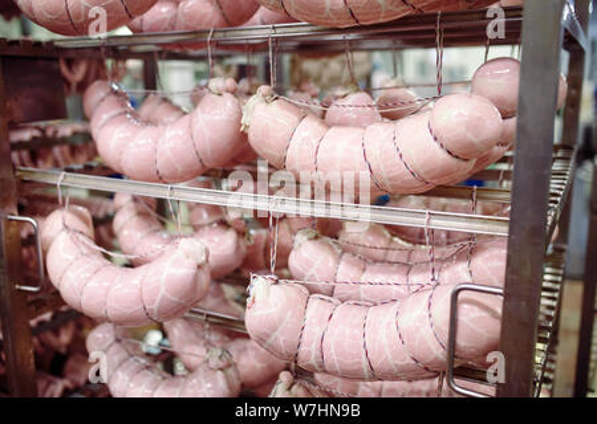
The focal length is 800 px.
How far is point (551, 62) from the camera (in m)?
0.998
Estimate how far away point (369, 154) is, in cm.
118.2
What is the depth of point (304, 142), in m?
1.239
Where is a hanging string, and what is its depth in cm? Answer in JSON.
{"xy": [439, 52], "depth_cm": 119.4}
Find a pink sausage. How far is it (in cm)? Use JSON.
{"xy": [370, 330], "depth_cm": 120.6}
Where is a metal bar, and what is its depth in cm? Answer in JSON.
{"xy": [279, 204], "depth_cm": 127.6}
